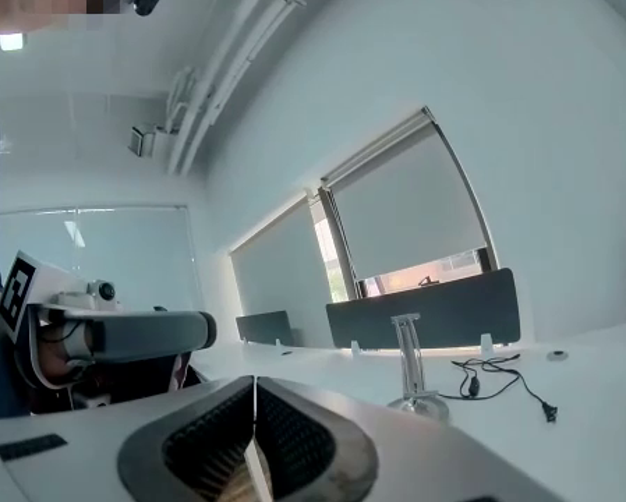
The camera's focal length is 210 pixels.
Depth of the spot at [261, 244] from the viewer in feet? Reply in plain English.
Around 6.2 feet.
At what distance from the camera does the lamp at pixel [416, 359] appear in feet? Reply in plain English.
Estimated at 1.3 feet.
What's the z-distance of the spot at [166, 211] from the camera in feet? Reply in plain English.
Looks like 6.5 feet.
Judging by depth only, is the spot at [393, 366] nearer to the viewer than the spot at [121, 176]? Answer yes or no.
Yes
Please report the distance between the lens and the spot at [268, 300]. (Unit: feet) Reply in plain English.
Around 6.1 feet.
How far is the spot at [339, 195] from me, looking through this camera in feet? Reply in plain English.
That's 4.5 feet.
